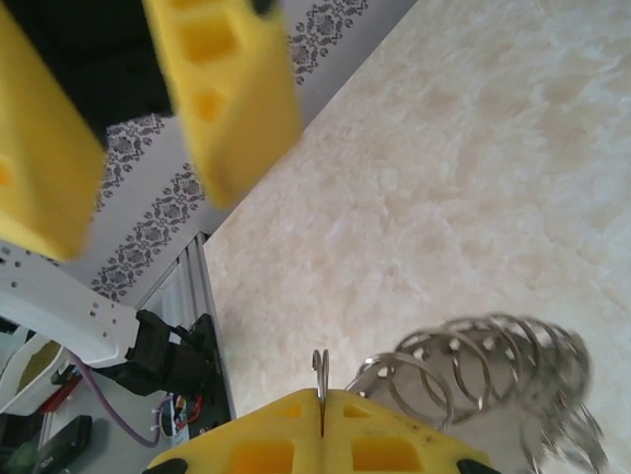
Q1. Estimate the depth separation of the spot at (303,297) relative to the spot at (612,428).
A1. around 26.9 centimetres

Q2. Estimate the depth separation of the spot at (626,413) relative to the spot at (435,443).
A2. around 19.6 centimetres

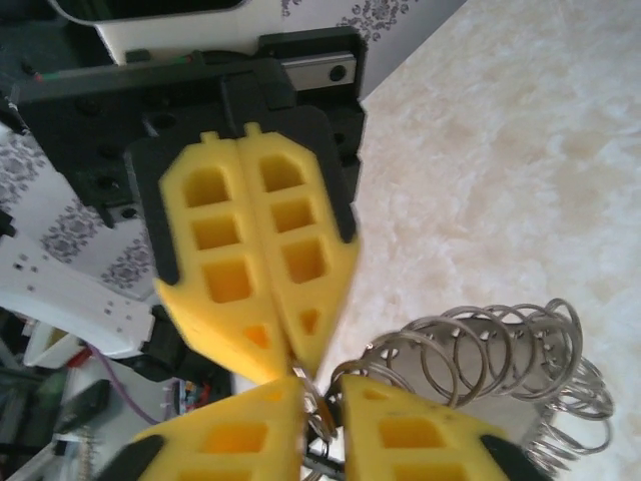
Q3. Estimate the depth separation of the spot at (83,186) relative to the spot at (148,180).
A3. around 3.0 centimetres

